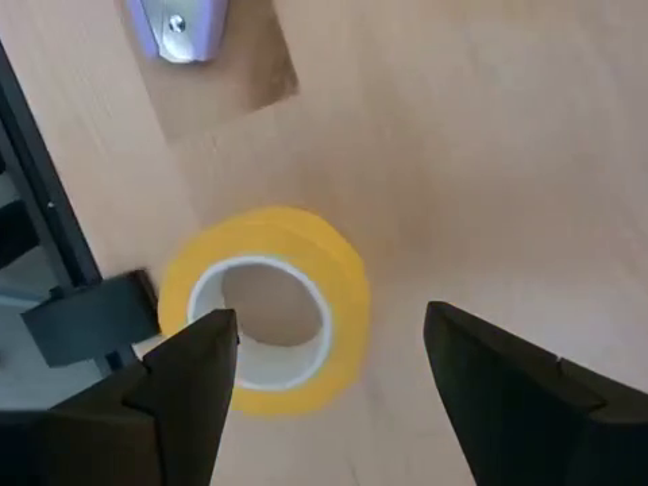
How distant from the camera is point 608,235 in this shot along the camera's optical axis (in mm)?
131

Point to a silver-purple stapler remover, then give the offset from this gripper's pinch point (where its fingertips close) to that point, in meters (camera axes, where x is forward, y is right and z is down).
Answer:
(174, 27), offset (0.011, -0.044, -0.080)

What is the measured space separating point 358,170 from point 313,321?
54mm

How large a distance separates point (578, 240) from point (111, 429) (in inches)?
5.18

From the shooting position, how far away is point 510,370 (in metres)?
0.074

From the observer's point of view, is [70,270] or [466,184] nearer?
[466,184]

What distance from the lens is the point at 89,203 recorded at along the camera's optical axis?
153mm

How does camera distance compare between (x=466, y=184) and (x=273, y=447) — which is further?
(x=273, y=447)

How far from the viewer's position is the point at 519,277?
0.452ft

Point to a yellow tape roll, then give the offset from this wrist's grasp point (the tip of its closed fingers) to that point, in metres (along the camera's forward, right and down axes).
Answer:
(265, 311), offset (0.045, -0.023, 0.005)

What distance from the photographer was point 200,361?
7.2cm

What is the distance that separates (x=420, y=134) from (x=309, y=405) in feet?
0.284

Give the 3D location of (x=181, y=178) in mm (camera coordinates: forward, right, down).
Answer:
(145, -48, -22)

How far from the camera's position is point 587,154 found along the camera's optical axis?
126 mm

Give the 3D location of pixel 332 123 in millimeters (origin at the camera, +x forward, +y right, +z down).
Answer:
(133, 2, -36)

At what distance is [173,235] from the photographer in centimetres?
15.2

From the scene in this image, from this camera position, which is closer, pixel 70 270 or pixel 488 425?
pixel 488 425

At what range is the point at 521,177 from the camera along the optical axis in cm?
13.0

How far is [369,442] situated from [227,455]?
0.059 m
